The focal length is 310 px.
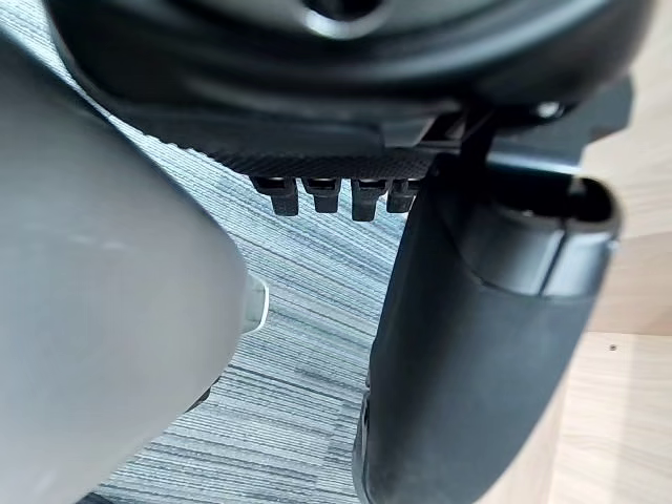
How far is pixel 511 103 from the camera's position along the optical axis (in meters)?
0.046

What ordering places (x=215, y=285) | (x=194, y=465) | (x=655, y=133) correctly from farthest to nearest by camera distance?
(x=194, y=465) > (x=655, y=133) > (x=215, y=285)

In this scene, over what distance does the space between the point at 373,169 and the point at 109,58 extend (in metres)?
0.052

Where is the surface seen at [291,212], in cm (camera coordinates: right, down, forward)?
(-3.1, -2.8, 16.2)

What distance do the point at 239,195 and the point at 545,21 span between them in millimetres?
507

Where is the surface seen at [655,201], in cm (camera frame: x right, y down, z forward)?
(30.9, -6.6, 31.7)

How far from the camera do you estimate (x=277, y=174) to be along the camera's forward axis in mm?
92

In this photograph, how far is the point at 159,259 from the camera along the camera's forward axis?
6.4 centimetres

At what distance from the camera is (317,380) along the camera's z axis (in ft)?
1.702

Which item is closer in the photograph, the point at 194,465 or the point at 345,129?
the point at 345,129

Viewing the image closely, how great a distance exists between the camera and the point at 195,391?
3.31 inches

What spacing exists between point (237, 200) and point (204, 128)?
1.558 feet

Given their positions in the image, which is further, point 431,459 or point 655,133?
point 655,133

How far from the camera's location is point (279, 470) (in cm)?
47.8

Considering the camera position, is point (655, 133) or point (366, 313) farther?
point (366, 313)

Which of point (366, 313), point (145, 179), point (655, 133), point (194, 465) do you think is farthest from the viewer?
point (366, 313)

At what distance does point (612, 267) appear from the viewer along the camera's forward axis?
425 millimetres

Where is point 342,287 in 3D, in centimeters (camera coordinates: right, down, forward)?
(-1.4, 3.6, 55.5)

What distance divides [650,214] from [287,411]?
20.81 inches

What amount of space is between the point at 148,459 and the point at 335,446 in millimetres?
268

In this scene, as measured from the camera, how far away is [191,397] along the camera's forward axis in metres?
0.083

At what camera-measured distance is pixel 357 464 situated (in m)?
0.080
